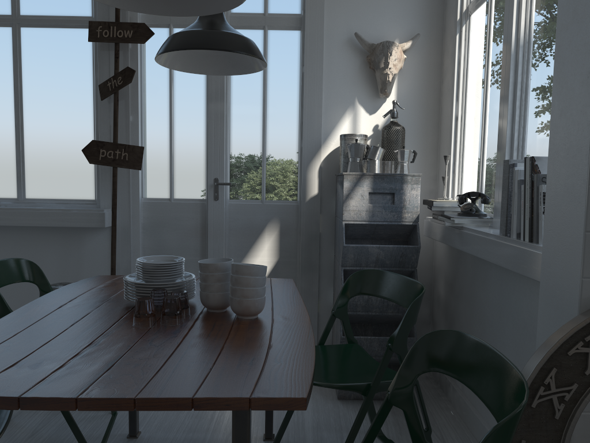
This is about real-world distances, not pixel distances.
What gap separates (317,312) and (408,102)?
1767 millimetres

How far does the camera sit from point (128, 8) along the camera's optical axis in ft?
6.84

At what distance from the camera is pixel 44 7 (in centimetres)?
389

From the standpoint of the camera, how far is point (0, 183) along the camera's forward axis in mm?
4010

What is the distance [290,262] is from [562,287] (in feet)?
8.17

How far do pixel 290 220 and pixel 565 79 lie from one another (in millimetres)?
2498

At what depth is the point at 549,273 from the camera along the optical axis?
6.03 ft

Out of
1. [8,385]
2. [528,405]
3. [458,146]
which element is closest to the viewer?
[8,385]

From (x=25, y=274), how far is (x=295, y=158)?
2037 mm

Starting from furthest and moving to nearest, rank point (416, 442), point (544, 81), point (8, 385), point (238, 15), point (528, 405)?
1. point (238, 15)
2. point (544, 81)
3. point (416, 442)
4. point (528, 405)
5. point (8, 385)

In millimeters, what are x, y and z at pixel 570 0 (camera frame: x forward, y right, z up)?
(1734, 934, 782)

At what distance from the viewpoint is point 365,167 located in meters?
3.74

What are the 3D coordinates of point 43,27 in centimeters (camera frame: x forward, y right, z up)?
(390, -192, 155)

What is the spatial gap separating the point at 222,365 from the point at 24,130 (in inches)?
132

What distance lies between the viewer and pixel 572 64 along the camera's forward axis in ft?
5.61

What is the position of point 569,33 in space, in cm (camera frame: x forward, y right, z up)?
(173, 93, 67)

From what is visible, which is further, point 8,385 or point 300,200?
point 300,200

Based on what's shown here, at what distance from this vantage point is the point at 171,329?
5.95 feet

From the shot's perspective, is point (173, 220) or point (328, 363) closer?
point (328, 363)

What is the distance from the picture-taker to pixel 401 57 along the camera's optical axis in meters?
3.73

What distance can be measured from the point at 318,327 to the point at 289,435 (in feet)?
3.93

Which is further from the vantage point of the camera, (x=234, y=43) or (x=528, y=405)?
(x=234, y=43)

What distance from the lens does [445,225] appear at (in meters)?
3.14
